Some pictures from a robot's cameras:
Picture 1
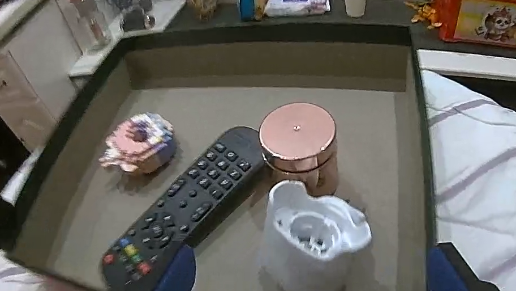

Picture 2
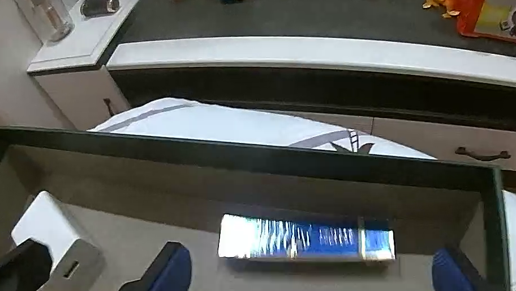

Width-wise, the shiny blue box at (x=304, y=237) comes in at 1.9 centimetres.
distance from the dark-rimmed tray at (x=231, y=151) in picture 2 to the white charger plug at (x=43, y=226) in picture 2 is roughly 12.5 centimetres
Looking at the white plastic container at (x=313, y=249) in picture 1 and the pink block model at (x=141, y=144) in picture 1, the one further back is the pink block model.
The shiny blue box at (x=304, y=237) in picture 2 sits 15.6 centimetres from the camera.
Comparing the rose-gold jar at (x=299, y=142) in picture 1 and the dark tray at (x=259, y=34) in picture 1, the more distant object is the dark tray.
